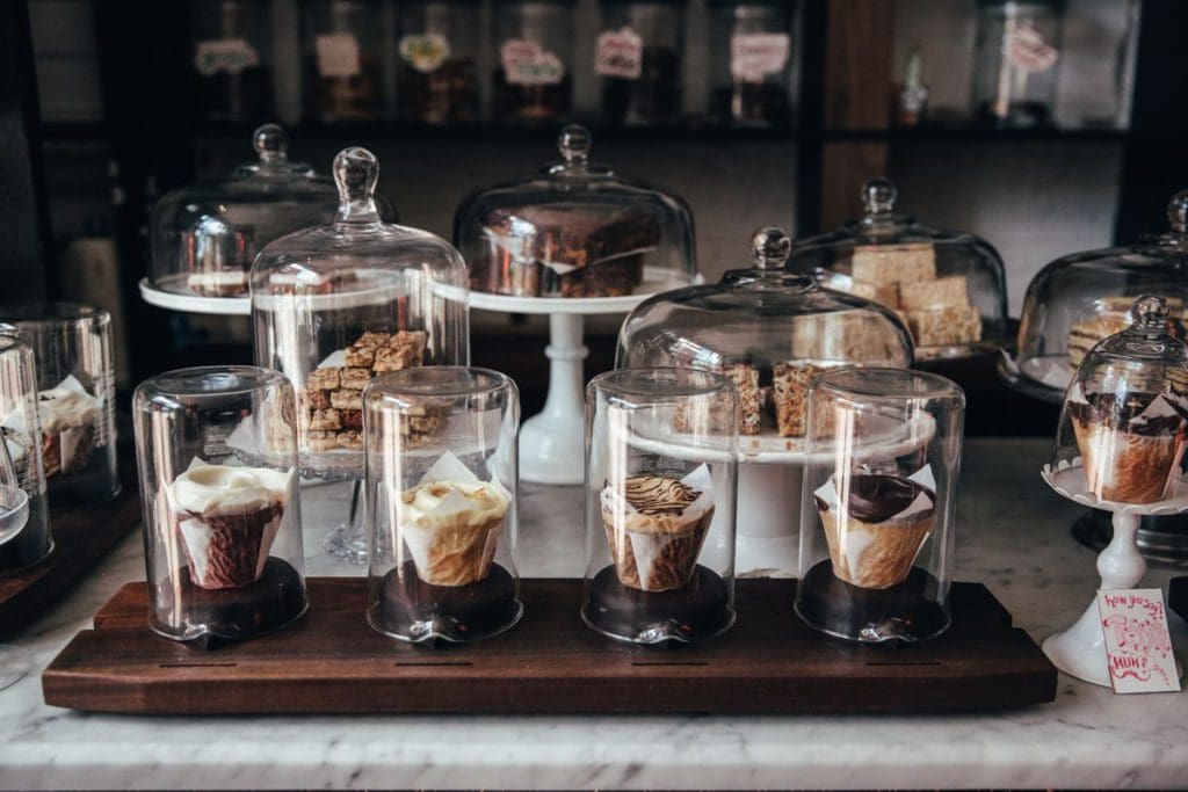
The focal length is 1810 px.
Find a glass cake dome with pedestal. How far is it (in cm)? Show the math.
Position in the image: (765, 370)
Endpoints: (755, 233), (780, 565)
Apparent size = √((780 - 755)² + (565 - 233)²) = 333 px
Physical size ≈ 27.6 cm
Depth = focal length · physical size / apparent size = 1810 · 27.6 / 333 = 150.0 cm
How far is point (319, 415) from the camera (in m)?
1.48
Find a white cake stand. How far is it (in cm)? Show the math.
Position in the image: (565, 380)
Endpoints: (549, 482), (567, 297)
Apparent size = √((567 - 549)² + (482 - 297)²) = 186 px
Physical size ≈ 18.2 cm
Depth = focal length · physical size / apparent size = 1810 · 18.2 / 186 = 177.1 cm
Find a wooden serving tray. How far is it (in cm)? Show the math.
Position in the image: (548, 663)
Endpoints: (42, 678), (1047, 663)
Apparent size = √((1047 - 42)² + (678 - 663)²) = 1005 px
Physical size ≈ 69.8 cm
Depth = focal length · physical size / apparent size = 1810 · 69.8 / 1005 = 125.7 cm
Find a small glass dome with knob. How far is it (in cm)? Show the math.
Position in the image: (355, 313)
Endpoints: (319, 473), (375, 157)
Apparent size = √((375 - 319)² + (473 - 157)²) = 321 px
Physical size ≈ 26.9 cm
Depth = focal length · physical size / apparent size = 1810 · 26.9 / 321 = 151.7 cm
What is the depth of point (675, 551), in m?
1.29
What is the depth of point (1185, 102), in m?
2.37
